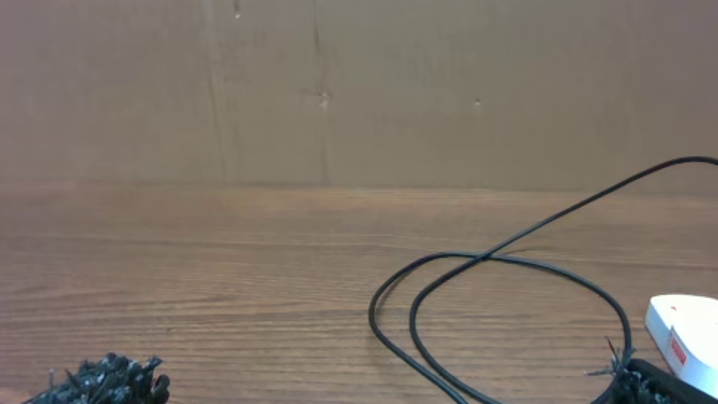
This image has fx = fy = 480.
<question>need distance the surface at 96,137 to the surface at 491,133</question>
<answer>From the surface at 96,137 to the surface at 491,133 it is 549 millimeters.</answer>
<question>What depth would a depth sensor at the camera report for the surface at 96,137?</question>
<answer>In this image, the depth of the surface at 96,137 is roughly 698 millimeters.</answer>
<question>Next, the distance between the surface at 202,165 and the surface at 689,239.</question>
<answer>Between the surface at 202,165 and the surface at 689,239, the distance is 606 millimeters.</answer>
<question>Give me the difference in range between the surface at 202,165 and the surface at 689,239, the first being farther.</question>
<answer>The front-to-back separation from the surface at 689,239 back to the surface at 202,165 is 209 millimeters.</answer>
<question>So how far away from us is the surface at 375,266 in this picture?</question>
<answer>In camera coordinates, the surface at 375,266 has a depth of 469 millimeters.</answer>
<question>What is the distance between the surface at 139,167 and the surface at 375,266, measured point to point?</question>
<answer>The actual distance between the surface at 139,167 and the surface at 375,266 is close to 421 millimeters.</answer>
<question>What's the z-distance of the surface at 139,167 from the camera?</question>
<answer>Looking through the camera, the surface at 139,167 is about 704 millimeters away.</answer>
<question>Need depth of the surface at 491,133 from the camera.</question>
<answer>The z-distance from the camera to the surface at 491,133 is 592 millimeters.</answer>
